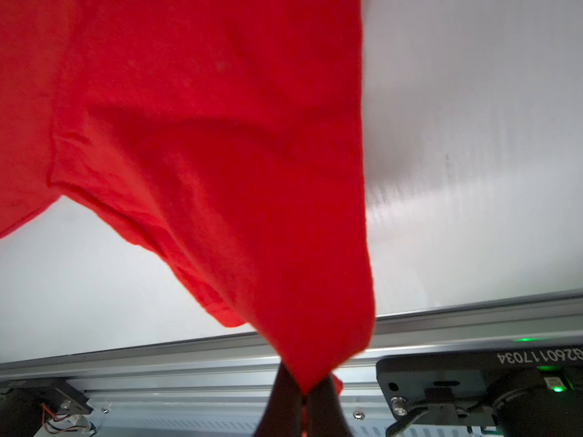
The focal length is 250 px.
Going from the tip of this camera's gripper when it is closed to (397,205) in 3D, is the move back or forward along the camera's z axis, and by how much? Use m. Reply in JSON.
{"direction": "forward", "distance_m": 0.024}

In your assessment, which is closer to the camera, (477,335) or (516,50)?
(516,50)

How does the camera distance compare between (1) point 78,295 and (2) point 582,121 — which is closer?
(2) point 582,121

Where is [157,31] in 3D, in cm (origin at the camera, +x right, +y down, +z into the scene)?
(-5.3, -6.9, 9.7)

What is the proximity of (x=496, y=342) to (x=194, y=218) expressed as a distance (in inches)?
7.33

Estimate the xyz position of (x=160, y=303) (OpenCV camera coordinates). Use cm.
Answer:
(-10.4, 6.3, 20.1)

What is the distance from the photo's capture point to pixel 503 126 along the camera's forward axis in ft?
0.309

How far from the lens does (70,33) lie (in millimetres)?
105

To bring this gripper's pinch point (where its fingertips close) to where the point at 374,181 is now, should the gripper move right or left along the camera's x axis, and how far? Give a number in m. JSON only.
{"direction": "right", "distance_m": 0.036}

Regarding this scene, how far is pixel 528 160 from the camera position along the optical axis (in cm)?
9.8

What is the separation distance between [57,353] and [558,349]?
452 millimetres

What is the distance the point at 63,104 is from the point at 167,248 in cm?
8.3

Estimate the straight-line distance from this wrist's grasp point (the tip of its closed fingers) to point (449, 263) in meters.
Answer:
0.092

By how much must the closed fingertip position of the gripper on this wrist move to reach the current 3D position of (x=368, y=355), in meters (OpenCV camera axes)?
(0.052, 0.044, 0.082)

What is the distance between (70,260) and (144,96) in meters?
0.159

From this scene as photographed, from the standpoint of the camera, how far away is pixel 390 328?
0.546ft

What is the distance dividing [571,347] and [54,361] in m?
0.496

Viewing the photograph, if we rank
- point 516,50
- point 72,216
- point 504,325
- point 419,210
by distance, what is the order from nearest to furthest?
point 516,50 < point 419,210 < point 504,325 < point 72,216

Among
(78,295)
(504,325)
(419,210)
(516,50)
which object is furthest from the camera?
(78,295)

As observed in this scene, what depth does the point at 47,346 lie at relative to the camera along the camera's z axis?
11.27 inches

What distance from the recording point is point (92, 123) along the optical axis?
0.119m

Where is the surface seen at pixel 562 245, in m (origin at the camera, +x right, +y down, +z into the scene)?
(0.129, 0.012, 0.112)

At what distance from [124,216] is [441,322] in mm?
203

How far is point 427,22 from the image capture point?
84 millimetres

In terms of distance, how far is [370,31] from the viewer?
8.8cm

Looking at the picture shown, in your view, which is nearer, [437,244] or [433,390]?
[437,244]

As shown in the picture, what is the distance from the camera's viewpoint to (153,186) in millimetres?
119
